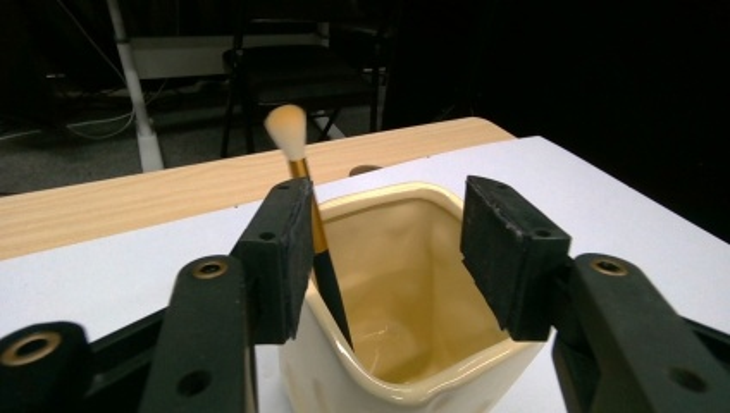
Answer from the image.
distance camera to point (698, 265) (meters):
0.323
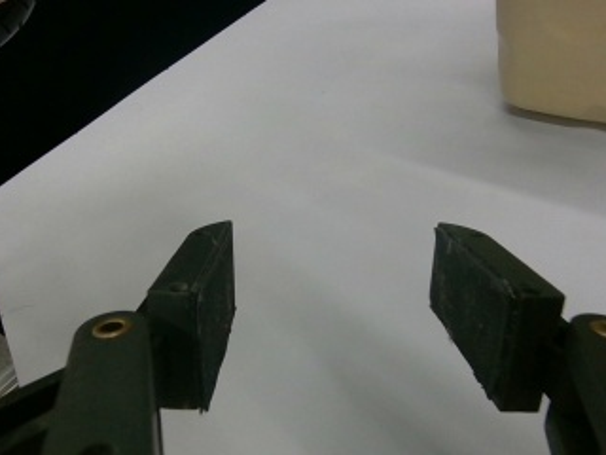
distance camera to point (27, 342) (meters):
0.233
